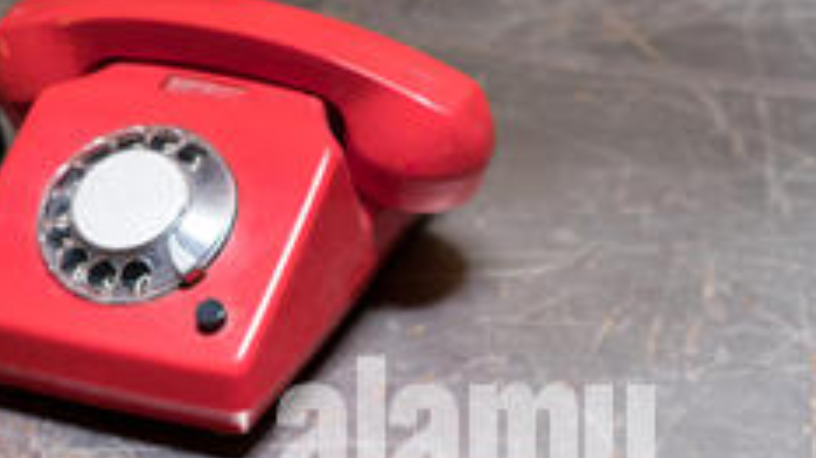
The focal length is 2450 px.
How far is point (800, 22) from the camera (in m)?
1.21
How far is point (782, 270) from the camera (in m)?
1.08
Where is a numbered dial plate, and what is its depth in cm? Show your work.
Position in the image: (138, 215)
Edges: (47, 263), (225, 166)
Size in the image = √((225 − 47)² + (263 − 166)²) = 203 px
Real size ≈ 8.1 cm
Depth = focal length × real size / size in the image = 2450 × 8.1 / 203 = 97.8 cm
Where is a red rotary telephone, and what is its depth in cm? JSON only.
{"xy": [162, 190], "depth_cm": 98.1}
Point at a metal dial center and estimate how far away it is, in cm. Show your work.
Position in the image: (127, 201)
Edges: (78, 229), (180, 169)
Size in the image = √((180 − 78)² + (229 − 169)²) = 118 px
Real size ≈ 4.7 cm
Depth = focal length × real size / size in the image = 2450 × 4.7 / 118 = 97.6 cm
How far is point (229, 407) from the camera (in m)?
0.96
